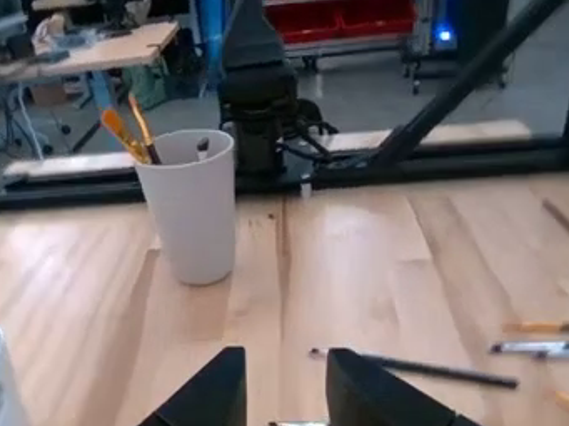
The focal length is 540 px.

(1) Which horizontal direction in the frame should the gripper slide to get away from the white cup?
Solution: right
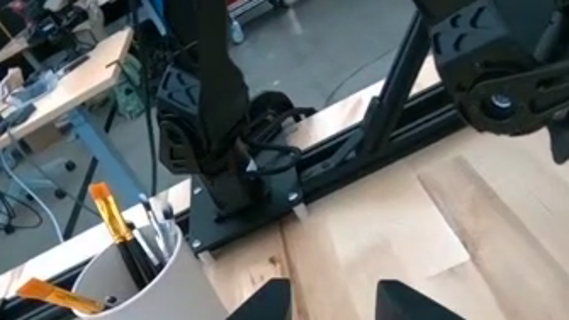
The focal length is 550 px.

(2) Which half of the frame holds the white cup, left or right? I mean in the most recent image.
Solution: left
